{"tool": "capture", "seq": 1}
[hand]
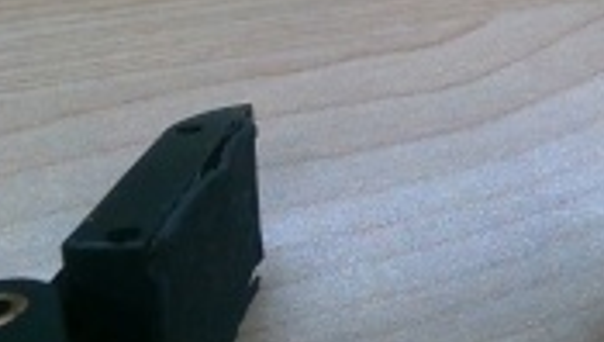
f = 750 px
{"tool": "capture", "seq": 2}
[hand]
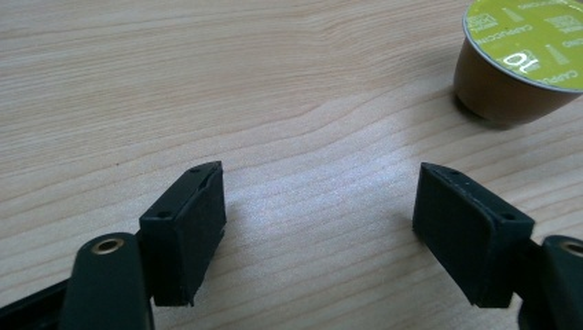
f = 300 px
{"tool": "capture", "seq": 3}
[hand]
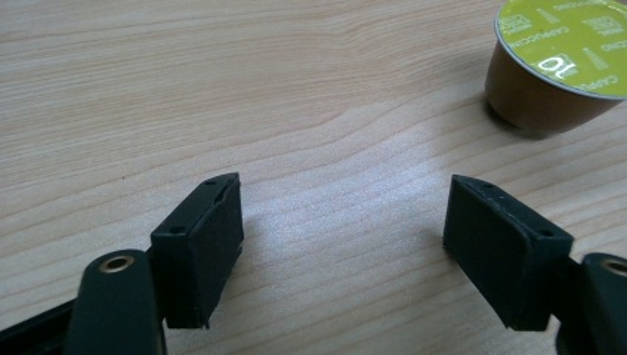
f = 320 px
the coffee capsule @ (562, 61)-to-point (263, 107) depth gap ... 0.039m
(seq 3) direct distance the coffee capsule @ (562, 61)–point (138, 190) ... 0.147m
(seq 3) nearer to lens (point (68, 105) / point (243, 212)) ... Point (243, 212)
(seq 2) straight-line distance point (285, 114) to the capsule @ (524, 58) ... 0.087m
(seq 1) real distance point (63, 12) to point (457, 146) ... 0.076m
